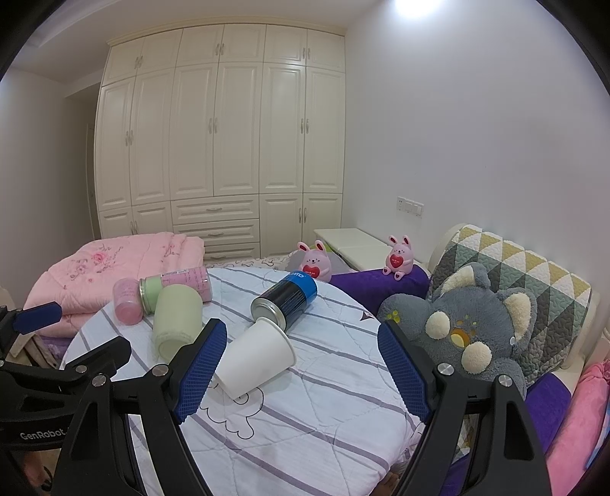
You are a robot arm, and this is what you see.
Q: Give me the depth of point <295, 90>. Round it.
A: 167cm
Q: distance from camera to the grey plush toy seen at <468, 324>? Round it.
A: 54cm
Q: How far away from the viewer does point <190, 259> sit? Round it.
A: 120cm
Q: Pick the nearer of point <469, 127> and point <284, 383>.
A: point <284, 383>
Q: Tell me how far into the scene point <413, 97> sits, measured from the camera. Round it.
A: 104cm
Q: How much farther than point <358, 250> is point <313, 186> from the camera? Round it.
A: 62cm
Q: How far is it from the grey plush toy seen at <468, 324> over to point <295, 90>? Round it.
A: 210cm
